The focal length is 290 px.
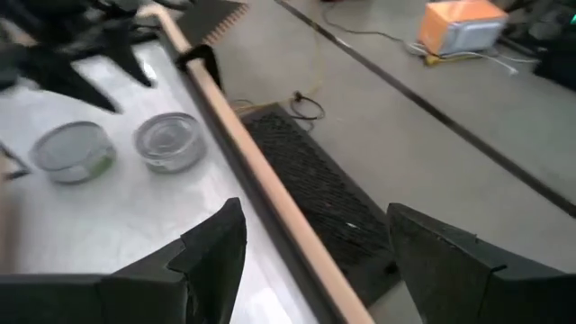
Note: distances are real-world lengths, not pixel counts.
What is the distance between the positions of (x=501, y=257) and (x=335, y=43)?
94.59 inches

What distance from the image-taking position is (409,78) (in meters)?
1.963

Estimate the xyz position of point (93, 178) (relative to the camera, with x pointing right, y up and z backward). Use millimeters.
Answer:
(-262, -21, -383)

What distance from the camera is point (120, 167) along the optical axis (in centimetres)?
39.5

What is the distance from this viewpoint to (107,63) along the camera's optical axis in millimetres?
556

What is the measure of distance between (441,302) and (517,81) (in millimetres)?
2464

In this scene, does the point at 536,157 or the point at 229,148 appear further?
the point at 536,157

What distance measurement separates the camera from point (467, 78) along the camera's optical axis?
6.455 ft

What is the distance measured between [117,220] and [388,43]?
235.3cm

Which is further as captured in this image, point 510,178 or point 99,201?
point 510,178

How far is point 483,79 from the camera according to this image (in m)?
1.960

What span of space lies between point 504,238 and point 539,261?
0.454 ft

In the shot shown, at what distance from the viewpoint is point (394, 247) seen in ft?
0.322

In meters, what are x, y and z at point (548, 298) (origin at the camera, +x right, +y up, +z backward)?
(0.042, -0.022, -0.047)

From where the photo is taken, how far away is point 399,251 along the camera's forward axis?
0.095 metres

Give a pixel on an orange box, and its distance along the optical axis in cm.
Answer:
(463, 25), 193.1 cm

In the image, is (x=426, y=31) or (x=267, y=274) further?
(x=426, y=31)

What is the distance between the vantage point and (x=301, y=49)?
2.195 metres
